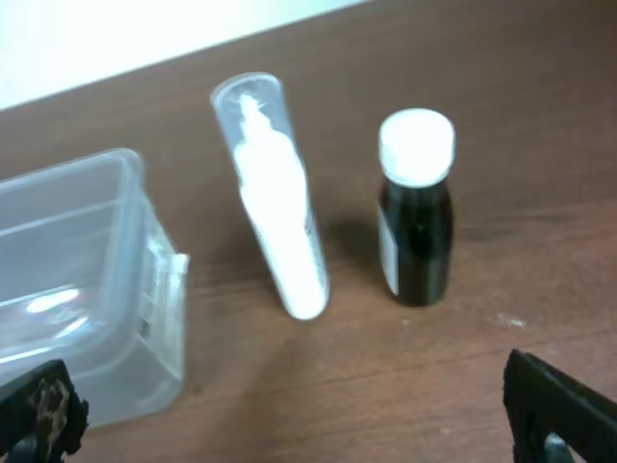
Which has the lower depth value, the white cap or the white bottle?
That's the white cap.
